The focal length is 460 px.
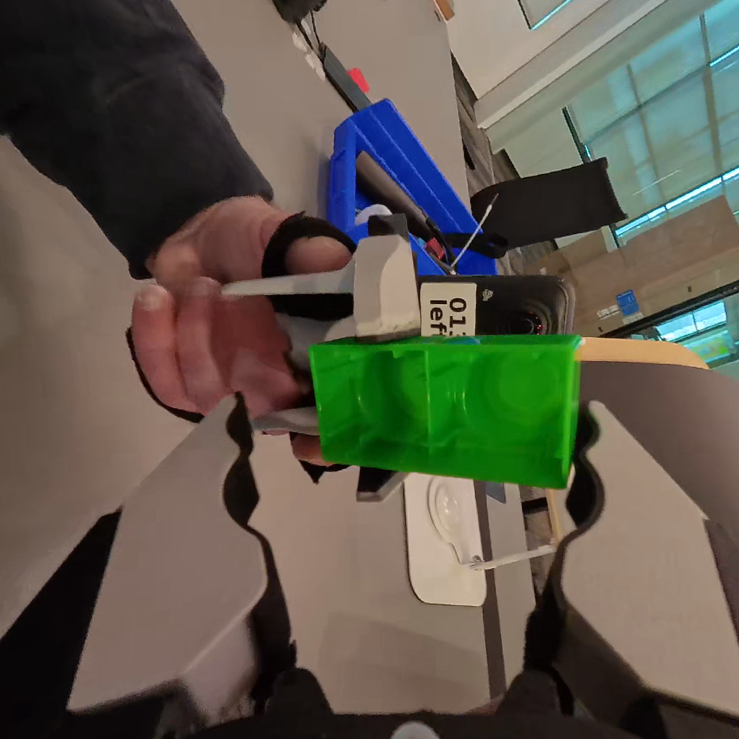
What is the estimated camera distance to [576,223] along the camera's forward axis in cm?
130.6

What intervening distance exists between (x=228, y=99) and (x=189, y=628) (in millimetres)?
574

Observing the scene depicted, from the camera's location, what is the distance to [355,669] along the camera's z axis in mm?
350

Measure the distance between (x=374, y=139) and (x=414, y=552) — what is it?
52.2cm

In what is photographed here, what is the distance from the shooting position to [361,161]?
0.64m

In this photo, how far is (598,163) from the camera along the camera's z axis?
4.947 ft

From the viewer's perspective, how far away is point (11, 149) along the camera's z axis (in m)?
0.33

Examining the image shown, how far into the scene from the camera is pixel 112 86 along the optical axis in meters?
0.23

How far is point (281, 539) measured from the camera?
35.2 cm

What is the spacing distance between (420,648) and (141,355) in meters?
0.39

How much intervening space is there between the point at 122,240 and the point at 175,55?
0.09 m

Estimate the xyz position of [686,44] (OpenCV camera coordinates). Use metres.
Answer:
(2.972, -2.941, 4.473)

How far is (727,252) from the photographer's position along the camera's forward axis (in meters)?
3.27

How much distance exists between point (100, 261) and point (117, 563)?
0.31 meters

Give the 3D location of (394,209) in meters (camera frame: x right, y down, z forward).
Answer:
(0.041, -0.216, 0.685)

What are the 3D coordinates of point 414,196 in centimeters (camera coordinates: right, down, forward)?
(7.3, -24.3, 71.1)

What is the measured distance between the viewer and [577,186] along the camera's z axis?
1.45 meters
